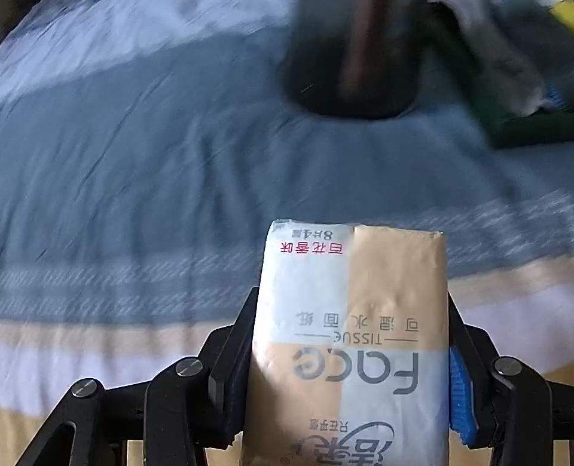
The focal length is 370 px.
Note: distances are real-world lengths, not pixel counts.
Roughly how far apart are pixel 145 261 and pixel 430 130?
23.4 cm

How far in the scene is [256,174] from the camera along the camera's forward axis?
0.871ft

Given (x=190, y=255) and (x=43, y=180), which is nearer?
(x=190, y=255)

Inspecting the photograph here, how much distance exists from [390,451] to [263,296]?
50 millimetres

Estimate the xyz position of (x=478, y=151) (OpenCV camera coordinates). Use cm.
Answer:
(14.4, -6.1, 24.9)

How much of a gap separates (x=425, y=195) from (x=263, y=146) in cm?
12.7

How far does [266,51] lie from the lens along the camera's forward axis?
35.2cm

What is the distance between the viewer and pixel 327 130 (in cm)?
27.9

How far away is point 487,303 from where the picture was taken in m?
0.192

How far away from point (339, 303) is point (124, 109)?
33.5cm

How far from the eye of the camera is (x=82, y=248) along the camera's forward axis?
0.844ft

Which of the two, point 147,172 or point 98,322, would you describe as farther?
point 147,172

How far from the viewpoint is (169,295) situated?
8.98 inches

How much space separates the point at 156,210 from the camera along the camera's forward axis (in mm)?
263

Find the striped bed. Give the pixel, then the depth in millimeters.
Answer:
(104,135), 321 millimeters

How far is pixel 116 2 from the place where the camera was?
1.775ft

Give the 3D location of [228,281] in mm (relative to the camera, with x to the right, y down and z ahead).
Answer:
(-36, 30, 227)

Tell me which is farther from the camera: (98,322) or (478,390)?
(98,322)
